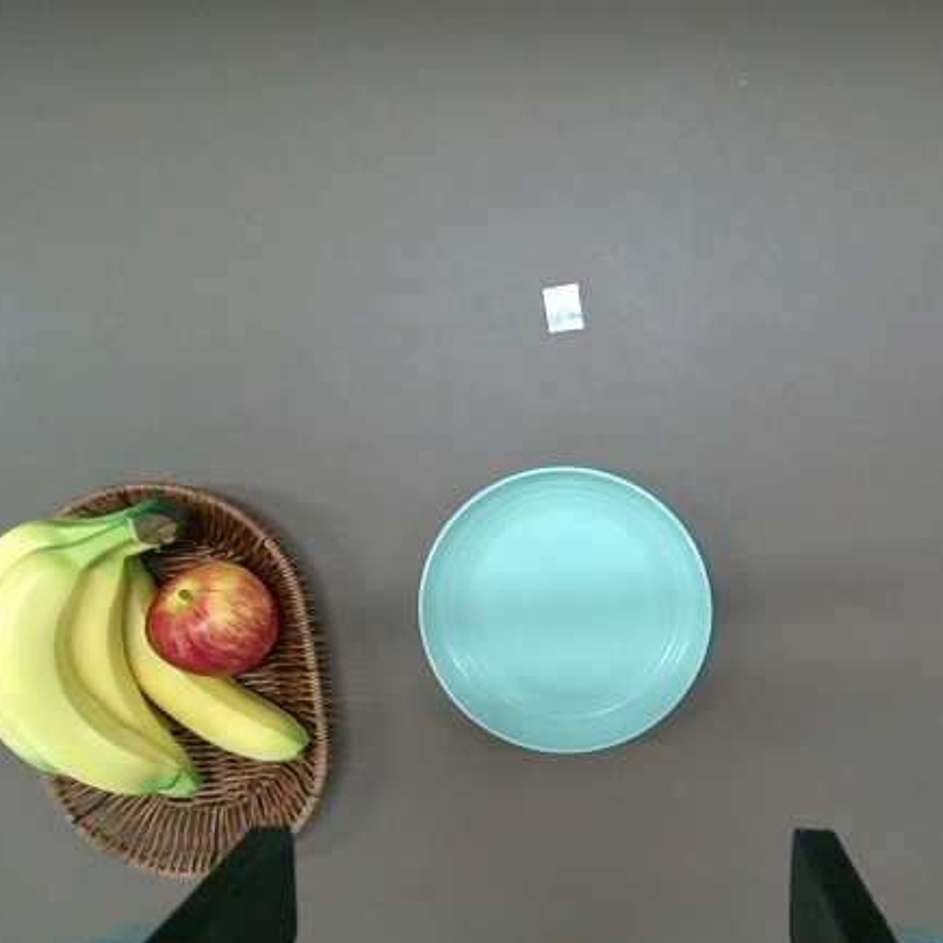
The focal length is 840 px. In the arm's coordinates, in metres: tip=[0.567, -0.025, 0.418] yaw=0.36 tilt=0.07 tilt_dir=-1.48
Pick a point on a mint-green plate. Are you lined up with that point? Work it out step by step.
Mint-green plate: at (564, 595)
Where the gripper would land: (595, 524)
Offset right in the picture ~ -0.023 m
Offset up in the picture ~ -0.049 m
Picture right, in the arm's axes = (cos(yaw), sin(yaw)) = (cos(0.36), sin(0.36)) = (0.936, 0.352)
Picture up, in the arm's axes = (-sin(yaw), cos(yaw)) = (-0.352, 0.936)
Move = offset right * picture right + offset up * picture up = -0.023 * (0.936, 0.352) + (-0.049) * (-0.352, 0.936) = (-0.004, -0.054) m
Goal = tip + move = (0.567, -0.025) + (-0.004, -0.054) = (0.563, -0.079) m
Length of the move = sqrt((-0.004)**2 + (-0.054)**2) = 0.054 m
Lined up (within 0.02 m)? 0.054 >= 0.02, so no
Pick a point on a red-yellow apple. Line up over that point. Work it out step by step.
Red-yellow apple: at (213, 618)
Where the gripper would land: (595, 524)
Offset right in the picture ~ -0.237 m
Offset up in the picture ~ -0.045 m
Picture right, in the arm's axes = (cos(yaw), sin(yaw)) = (cos(0.36), sin(0.36)) = (0.936, 0.352)
Picture up, in the arm's axes = (-sin(yaw), cos(yaw)) = (-0.352, 0.936)
Move = offset right * picture right + offset up * picture up = -0.237 * (0.936, 0.352) + (-0.045) * (-0.352, 0.936) = (-0.206, -0.126) m
Goal = tip + move = (0.567, -0.025) + (-0.206, -0.126) = (0.361, -0.151) m
Length of the move = sqrt((-0.206)**2 + (-0.126)**2) = 0.241 m
Lined up to begin with (within 0.02 m)? 0.241 >= 0.02, so no
